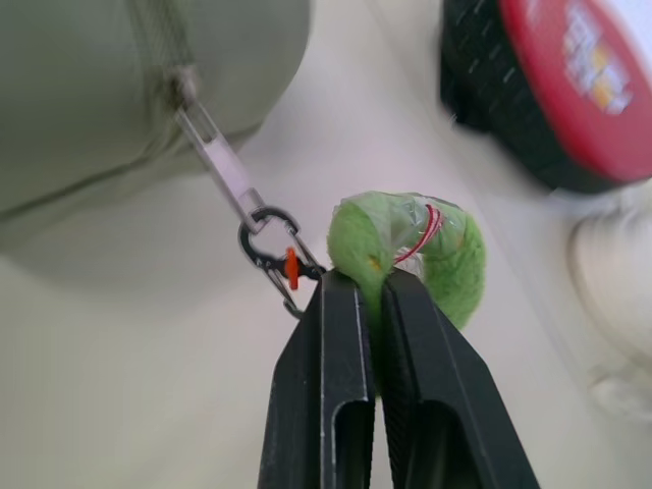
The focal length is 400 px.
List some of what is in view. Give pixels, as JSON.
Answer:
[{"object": "small black clip", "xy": [268, 246]}, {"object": "keychain", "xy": [291, 267]}]

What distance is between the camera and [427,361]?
63mm

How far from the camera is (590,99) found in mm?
326

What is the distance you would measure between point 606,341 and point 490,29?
11.59 inches

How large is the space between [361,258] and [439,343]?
24 millimetres

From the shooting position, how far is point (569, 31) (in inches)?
13.21

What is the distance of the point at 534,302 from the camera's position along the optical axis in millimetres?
333

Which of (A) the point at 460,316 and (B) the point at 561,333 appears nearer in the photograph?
(A) the point at 460,316

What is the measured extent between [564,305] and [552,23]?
0.771 ft

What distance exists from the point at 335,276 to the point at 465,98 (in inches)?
11.39

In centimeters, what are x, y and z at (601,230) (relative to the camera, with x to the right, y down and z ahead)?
(23.5, -1.1, 33.5)

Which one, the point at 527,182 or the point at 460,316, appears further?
the point at 527,182

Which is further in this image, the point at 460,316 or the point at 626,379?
the point at 626,379

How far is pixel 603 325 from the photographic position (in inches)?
14.67

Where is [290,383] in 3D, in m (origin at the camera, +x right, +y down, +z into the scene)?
(-0.005, 0.022, 0.063)

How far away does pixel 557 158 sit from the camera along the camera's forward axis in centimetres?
31.6

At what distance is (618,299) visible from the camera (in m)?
0.346

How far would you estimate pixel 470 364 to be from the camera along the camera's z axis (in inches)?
2.50
